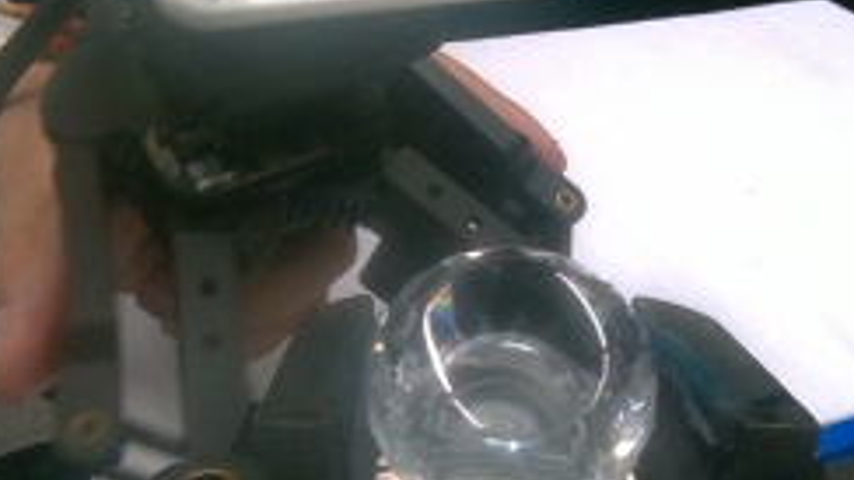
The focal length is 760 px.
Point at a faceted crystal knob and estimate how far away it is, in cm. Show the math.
Location: (509, 362)
Opposite edges: (369, 387), (652, 387)
Apparent size = 652 - 369 = 283 px
True size ≈ 3.3 cm
Distance = focal length · true size / apparent size = 760 · 3.3 / 283 = 8.9 cm
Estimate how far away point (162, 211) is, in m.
0.150
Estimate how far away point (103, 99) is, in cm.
14.8
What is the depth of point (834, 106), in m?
0.422
